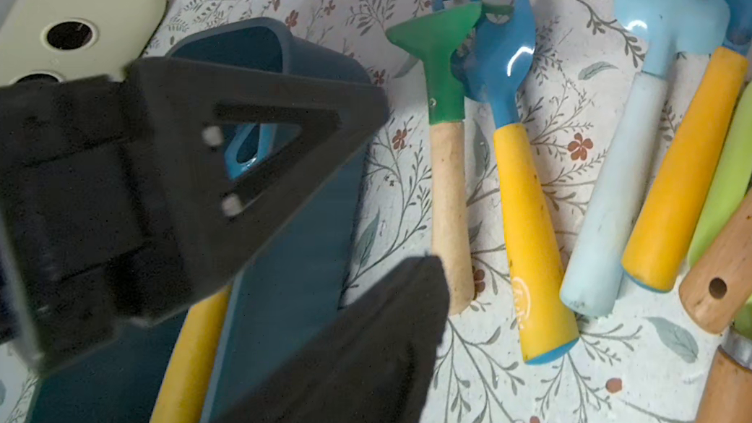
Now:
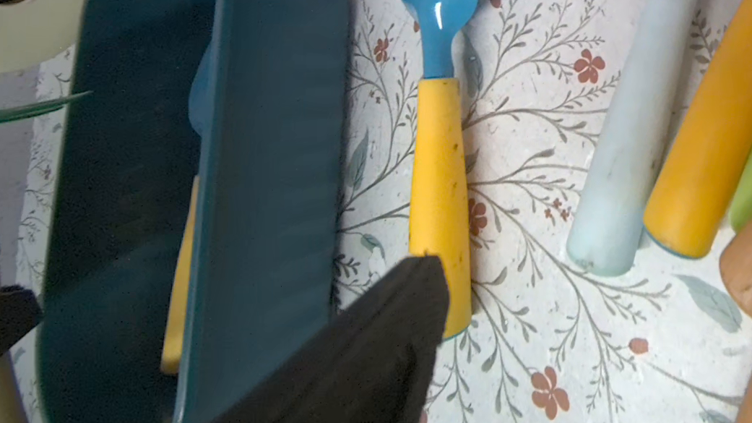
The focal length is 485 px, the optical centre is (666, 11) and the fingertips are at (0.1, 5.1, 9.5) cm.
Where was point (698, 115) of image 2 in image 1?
[665, 177]
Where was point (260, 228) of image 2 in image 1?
[280, 295]
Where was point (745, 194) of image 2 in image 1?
[699, 237]
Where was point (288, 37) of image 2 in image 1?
[327, 125]
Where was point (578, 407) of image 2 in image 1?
out of view
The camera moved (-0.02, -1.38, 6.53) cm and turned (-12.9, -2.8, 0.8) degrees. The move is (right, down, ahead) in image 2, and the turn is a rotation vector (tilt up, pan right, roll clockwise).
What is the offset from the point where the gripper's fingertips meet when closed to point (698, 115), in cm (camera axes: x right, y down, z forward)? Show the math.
In image 1: (665, 177)
Lens distortion: small, but non-square pixels can throw off triangulation
Depth ≈ 16.4 cm
Right of the camera ≈ 1.1 cm
Down from the camera ≈ 3.3 cm
From the fingertips = (right, down, depth) − fingertips = (1.1, 3.3, 16.4) − (0.1, 5.1, 9.5) = (1.0, -1.8, 6.9) cm
Between the fingers? no
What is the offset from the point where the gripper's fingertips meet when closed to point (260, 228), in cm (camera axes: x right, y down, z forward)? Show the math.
In image 1: (280, 295)
Lens distortion: small
Corrected for the turn = (280, 295) rotated by (12.9, 2.8, -0.8) degrees = (354, 161)
Parallax in x = 354 − 260 = 94 px
Pixels from centre = 354 − 666 = -312 px
Depth = (focal length × move right − pixels from centre × move ahead) ÷ parallax = (485 × (-0.02) − (-312) × 6.53) ÷ 94 = (-9.7 − (-2037.36)) ÷ 94 = 2027.66 ÷ 94 = 21.6 cm
Right of the camera ≈ -18.1 cm
Down from the camera ≈ 9.1 cm
From the fingertips = (right, down, depth) − fingertips = (-18.1, 9.1, 21.6) − (0.1, 5.1, 9.5) = (-18.2, 4.0, 12.1) cm
Between the fingers? no
